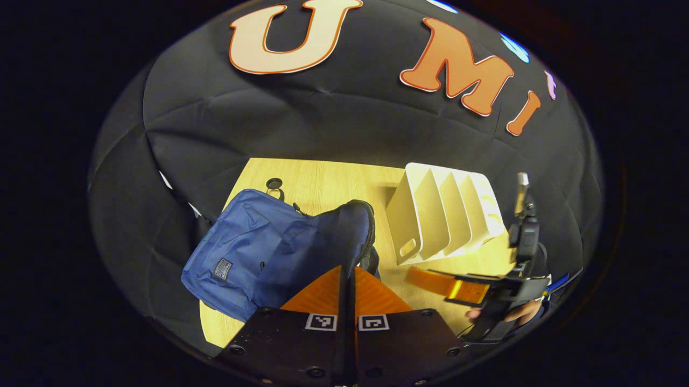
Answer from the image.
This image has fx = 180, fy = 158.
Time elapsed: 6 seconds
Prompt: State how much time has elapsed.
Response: 6 seconds

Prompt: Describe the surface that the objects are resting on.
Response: They are on a light wooden table with dark fabric behind it.

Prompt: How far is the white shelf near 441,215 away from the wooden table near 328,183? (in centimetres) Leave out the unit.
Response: 38.0

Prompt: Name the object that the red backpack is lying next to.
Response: The backpack is blue, not red; it's beside a white file organizer.

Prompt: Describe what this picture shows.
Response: A fisheye view shows a blue backpack and a white divided organizer on a light wooden table, with orange-fingered grippers in front and large letters on a dark backdrop.

